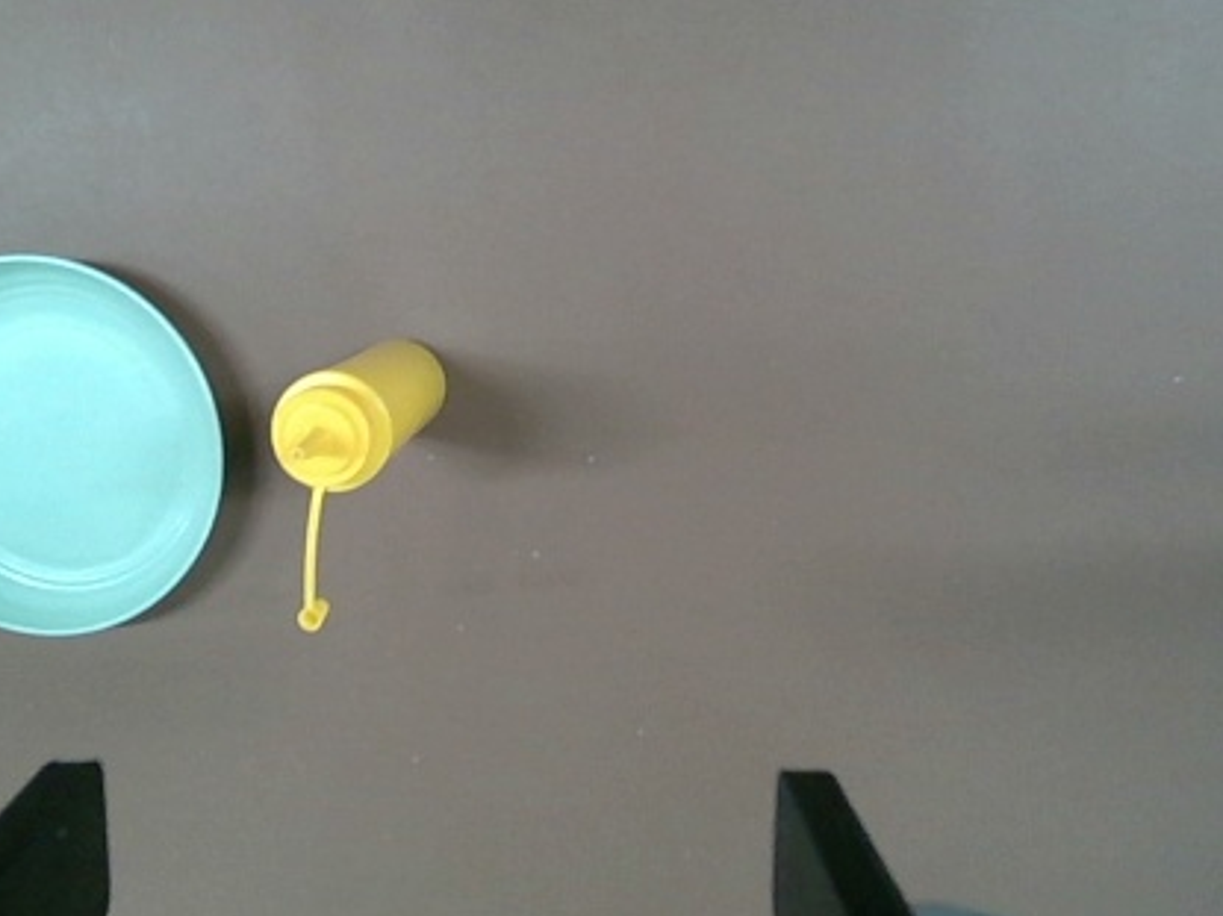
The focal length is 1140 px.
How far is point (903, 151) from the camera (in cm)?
53.5
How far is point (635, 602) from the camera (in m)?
0.581
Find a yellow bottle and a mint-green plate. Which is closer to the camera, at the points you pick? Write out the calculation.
Yellow bottle: pixel (352, 416), depth ≈ 43.3 cm
Mint-green plate: pixel (36, 410), depth ≈ 59.5 cm
Depths: 43.3 < 59.5
Answer: yellow bottle
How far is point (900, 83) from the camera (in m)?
0.531
